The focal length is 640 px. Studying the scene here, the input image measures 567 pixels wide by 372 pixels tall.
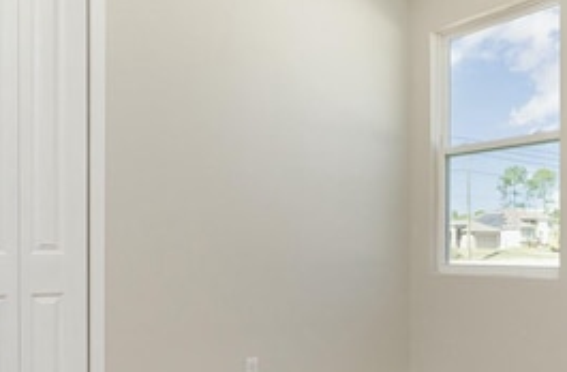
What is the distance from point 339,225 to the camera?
146 inches

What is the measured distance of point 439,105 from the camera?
4016 mm

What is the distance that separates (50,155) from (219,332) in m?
1.17

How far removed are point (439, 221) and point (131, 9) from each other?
2.14m

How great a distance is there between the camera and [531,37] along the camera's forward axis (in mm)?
3567

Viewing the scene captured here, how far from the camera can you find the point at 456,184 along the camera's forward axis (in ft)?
12.8

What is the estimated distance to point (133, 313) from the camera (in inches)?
114

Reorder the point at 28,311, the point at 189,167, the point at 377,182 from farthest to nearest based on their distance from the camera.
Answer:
1. the point at 377,182
2. the point at 189,167
3. the point at 28,311

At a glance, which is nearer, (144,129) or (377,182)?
(144,129)

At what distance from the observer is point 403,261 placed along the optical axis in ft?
13.1

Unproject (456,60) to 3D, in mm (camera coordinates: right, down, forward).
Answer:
(1066, -746, 4008)

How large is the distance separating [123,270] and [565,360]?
87.1 inches

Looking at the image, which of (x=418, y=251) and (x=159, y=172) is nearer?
(x=159, y=172)

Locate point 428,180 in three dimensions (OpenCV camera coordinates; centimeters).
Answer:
(90, -2, 395)

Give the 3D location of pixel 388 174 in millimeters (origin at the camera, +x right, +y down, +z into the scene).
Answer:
(653, -56, 3971)

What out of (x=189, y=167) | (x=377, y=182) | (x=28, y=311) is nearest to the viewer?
(x=28, y=311)

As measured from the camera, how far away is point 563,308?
314cm

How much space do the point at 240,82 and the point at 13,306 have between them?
155 cm

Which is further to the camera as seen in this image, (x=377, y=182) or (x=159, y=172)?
(x=377, y=182)

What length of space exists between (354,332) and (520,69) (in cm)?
176

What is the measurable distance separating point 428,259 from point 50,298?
7.41ft

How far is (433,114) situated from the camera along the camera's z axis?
157 inches

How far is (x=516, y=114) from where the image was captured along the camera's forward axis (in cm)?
359
